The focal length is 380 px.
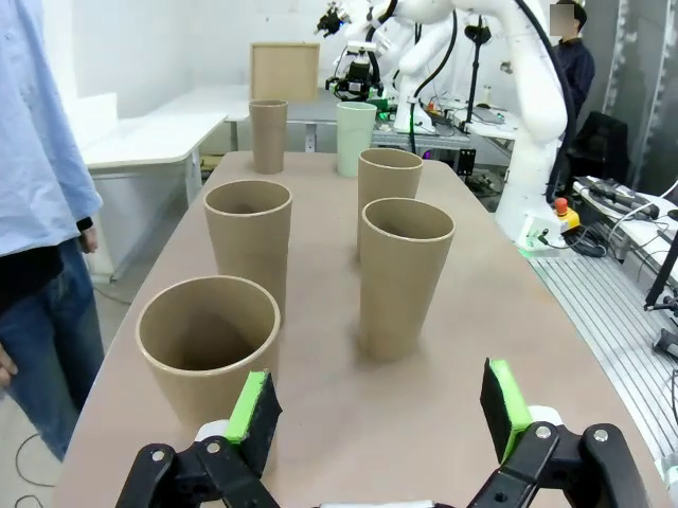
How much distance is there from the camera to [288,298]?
1.613ft

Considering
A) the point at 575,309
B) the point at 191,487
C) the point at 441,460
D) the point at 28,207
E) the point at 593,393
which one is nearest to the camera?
the point at 191,487

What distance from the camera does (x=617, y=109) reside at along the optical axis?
105.52 inches

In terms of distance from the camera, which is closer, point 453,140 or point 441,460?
point 441,460

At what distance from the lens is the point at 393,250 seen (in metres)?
0.320

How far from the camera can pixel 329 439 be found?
12.71 inches

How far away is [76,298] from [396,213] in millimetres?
633

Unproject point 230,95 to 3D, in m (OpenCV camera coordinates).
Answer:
(-0.760, -1.146, 2.439)

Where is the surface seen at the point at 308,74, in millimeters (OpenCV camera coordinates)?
(-185, -1118, 2126)

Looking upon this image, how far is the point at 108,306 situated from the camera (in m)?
1.782

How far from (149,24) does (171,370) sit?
2.809 m

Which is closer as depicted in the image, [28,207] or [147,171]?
[28,207]

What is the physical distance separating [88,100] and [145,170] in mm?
371

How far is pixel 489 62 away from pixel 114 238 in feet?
11.295

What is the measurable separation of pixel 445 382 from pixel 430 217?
175 mm

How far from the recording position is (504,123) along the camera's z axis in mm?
2252

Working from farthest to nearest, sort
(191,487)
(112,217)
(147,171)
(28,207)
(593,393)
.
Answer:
(112,217) → (147,171) → (28,207) → (593,393) → (191,487)

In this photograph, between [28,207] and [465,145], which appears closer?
[28,207]

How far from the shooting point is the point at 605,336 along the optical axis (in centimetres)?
65.0

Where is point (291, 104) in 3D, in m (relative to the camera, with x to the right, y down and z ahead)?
(-0.281, -0.920, 2.129)

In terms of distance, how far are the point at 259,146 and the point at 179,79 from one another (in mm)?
2691

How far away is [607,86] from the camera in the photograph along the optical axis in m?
2.757

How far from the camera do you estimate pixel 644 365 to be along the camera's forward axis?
0.570 meters
